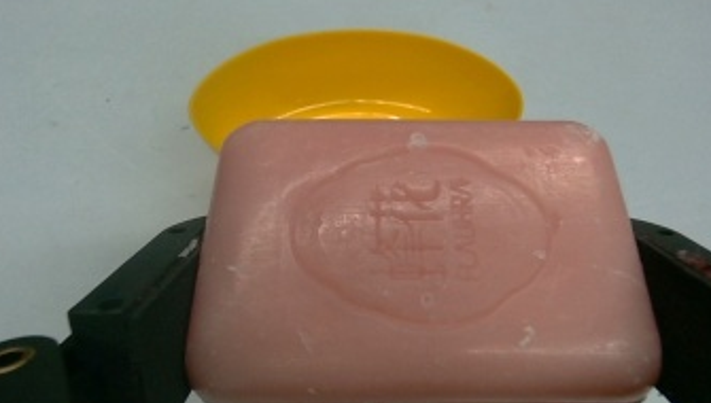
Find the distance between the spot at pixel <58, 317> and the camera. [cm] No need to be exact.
18 cm.
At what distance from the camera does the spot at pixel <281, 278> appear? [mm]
73 mm.
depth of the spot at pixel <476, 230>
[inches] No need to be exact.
3 in.
